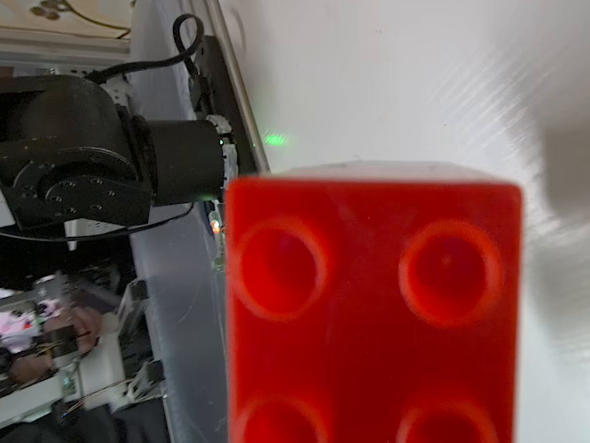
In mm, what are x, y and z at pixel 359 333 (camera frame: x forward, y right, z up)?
(61, 10, -15)

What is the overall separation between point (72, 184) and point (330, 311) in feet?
0.89

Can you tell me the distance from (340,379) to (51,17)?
70.7 cm

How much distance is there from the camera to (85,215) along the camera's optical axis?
1.038 feet

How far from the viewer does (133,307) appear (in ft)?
2.60

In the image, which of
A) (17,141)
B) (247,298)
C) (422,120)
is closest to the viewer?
(247,298)

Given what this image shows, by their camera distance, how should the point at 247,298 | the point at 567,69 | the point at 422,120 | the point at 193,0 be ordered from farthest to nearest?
1. the point at 193,0
2. the point at 422,120
3. the point at 567,69
4. the point at 247,298

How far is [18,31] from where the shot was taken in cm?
64.2

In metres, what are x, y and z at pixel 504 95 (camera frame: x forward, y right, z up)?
(0.133, 0.072, 0.041)

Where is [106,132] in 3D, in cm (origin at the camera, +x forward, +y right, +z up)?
(30.0, -11.5, 5.5)

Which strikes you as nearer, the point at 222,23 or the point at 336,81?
the point at 336,81

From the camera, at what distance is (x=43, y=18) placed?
0.63m

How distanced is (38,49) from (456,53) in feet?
2.14

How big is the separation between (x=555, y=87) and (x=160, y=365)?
724mm

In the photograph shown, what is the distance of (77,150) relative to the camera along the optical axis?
0.936 feet

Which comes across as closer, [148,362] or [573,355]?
[573,355]

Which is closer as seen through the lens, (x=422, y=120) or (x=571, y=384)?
(x=571, y=384)

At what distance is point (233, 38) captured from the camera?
1.054ft

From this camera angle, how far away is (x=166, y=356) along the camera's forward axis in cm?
70.4

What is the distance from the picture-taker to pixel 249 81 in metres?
0.30

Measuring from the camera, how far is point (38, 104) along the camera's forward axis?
298mm

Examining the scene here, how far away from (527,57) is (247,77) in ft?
0.70

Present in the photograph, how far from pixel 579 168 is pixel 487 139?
0.04 m
